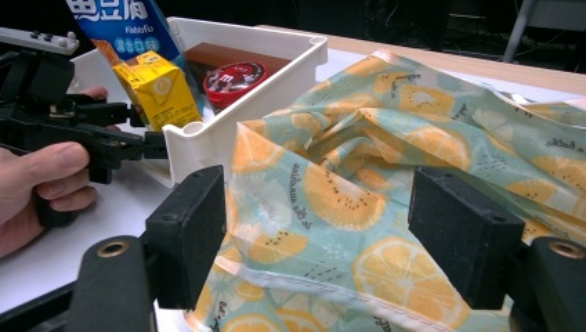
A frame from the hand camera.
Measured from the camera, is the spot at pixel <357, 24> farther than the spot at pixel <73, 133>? yes
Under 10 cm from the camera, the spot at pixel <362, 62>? no
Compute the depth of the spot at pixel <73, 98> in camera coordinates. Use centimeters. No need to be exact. about 28 cm
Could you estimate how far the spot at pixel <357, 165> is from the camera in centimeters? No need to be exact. about 27 cm
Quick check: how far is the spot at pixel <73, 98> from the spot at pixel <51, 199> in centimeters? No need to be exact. about 10 cm
